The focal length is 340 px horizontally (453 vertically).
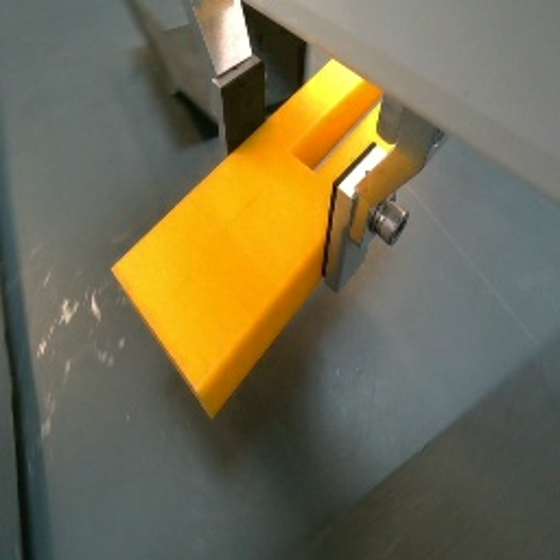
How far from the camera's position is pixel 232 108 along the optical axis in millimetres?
133

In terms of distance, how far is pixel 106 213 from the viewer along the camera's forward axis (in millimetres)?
220

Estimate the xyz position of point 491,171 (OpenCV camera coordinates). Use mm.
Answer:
(161, -60, 250)

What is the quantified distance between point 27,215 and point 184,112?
123 mm

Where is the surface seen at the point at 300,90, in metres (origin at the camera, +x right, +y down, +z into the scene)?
(0.012, -0.065, 0.155)

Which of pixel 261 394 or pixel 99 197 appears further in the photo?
pixel 99 197

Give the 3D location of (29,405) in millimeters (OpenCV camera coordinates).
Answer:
(-118, 46, 164)

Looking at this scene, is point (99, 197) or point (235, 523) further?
point (99, 197)

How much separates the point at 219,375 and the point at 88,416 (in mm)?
99

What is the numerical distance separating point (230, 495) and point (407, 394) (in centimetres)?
9.4

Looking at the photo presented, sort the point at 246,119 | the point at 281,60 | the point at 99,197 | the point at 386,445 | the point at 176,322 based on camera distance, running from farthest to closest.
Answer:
the point at 281,60
the point at 99,197
the point at 386,445
the point at 246,119
the point at 176,322

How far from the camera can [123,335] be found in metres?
0.182

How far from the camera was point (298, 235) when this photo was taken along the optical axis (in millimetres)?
120

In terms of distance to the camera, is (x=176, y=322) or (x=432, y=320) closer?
(x=176, y=322)

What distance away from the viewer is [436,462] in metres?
0.142

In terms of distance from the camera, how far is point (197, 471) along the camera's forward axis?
0.153 metres

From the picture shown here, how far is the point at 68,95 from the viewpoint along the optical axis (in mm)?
276

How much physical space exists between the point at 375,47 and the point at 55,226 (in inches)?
8.57

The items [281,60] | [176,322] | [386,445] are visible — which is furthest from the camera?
[281,60]

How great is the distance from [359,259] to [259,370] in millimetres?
77

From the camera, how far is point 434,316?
7.61 inches

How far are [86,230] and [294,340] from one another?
0.460ft

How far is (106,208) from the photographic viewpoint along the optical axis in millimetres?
222
